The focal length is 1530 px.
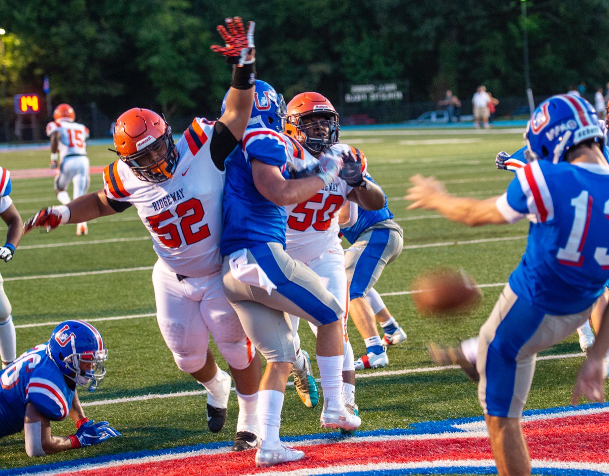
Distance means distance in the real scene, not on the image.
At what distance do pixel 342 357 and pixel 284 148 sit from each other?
47.7 inches

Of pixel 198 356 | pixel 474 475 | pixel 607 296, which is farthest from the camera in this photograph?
pixel 607 296

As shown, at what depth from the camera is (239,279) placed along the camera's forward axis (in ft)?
24.5

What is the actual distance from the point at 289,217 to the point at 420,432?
158 centimetres

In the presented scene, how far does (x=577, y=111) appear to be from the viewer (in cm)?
614

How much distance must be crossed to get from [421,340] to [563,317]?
614 centimetres

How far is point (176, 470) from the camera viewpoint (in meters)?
7.69

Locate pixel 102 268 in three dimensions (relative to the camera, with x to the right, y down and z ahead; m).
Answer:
(-2.58, 0.38, 19.52)

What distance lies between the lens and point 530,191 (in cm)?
585

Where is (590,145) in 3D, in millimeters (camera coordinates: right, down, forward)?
(1151, -373, 6164)

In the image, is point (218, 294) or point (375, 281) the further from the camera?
point (375, 281)

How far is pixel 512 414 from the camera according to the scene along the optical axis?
248 inches

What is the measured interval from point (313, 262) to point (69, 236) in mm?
16285

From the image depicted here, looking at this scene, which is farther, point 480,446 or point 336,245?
point 336,245

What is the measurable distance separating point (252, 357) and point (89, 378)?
36.9 inches

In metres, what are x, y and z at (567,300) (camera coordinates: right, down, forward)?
(1.05, 0.25, 6.10)

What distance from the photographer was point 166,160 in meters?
7.82

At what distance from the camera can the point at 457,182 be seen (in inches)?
1224

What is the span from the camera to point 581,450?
7504 mm

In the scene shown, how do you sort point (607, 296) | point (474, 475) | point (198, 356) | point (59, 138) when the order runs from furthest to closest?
point (59, 138) > point (607, 296) > point (198, 356) > point (474, 475)

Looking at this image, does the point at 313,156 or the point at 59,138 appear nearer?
the point at 313,156

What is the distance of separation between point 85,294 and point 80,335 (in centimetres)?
824

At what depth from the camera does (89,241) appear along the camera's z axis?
77.5 feet
